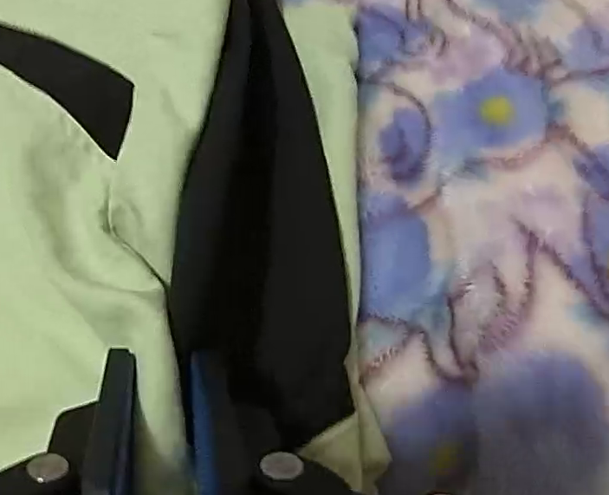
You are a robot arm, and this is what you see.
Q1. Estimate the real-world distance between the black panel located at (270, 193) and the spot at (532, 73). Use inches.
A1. 4.8 in.

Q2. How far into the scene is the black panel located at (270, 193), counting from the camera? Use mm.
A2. 159 mm.

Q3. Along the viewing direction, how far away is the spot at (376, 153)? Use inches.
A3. 8.1 in.

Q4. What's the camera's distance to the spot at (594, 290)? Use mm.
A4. 148 mm.

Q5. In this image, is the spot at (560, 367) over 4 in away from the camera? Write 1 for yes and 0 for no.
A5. 1

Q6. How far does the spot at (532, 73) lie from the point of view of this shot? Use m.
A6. 0.194 m.

